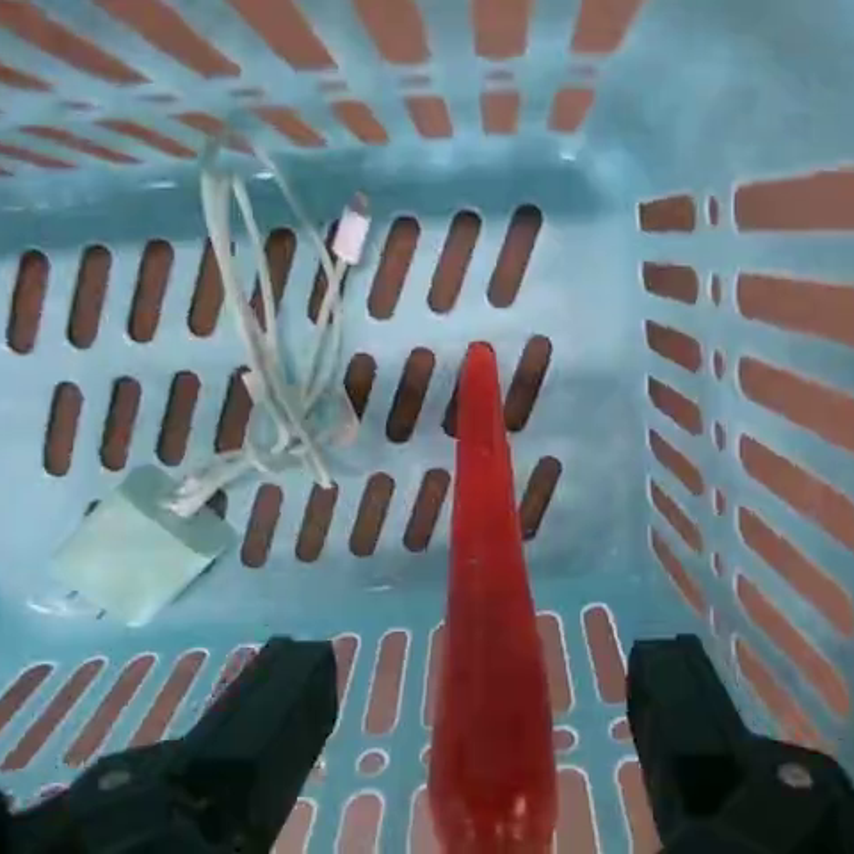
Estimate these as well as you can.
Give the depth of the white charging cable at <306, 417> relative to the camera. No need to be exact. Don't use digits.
Twenty-six centimetres.
